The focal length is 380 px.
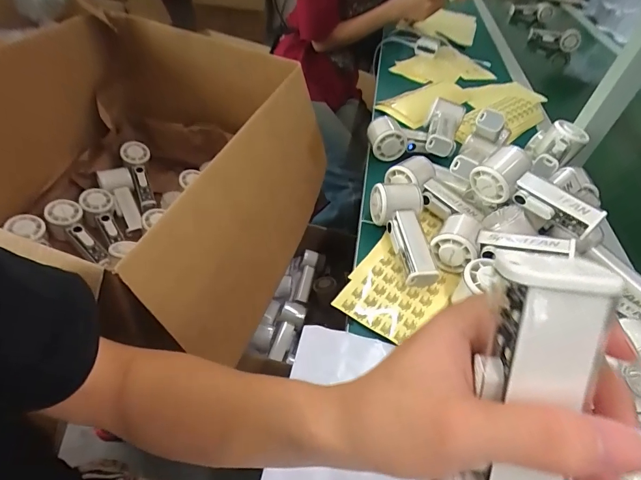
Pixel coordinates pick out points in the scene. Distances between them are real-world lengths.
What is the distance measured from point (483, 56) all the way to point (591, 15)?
0.989 metres

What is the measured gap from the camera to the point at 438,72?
101.8 centimetres

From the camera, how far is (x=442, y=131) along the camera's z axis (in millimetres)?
650

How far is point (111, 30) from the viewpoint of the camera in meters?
0.751

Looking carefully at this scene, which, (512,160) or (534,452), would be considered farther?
(512,160)

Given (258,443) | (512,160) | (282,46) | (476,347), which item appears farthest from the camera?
(282,46)

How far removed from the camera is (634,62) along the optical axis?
22.96 inches

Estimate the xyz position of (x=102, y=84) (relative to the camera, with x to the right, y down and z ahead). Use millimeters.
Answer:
(-490, -351, 858)

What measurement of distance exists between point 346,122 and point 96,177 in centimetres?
80.9

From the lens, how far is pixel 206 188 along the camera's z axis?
438mm

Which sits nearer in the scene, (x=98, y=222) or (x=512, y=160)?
(x=512, y=160)

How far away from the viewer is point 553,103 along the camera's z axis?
64.46 inches

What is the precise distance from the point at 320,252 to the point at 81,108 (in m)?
0.618

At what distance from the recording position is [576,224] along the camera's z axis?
45.3 cm

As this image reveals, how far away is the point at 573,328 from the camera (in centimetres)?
13.8

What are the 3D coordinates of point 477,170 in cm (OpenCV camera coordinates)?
(20.6, -9.1, 50.1)

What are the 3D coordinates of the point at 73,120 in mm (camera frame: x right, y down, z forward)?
(-463, -224, 715)

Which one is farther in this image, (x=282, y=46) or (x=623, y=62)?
(x=282, y=46)

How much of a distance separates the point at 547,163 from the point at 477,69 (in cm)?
64.1

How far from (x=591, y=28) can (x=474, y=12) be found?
84.1 centimetres

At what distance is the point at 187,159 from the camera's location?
84.2 centimetres

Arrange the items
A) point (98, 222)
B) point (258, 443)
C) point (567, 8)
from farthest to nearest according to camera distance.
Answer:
point (567, 8)
point (98, 222)
point (258, 443)

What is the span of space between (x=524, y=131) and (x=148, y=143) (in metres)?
0.821
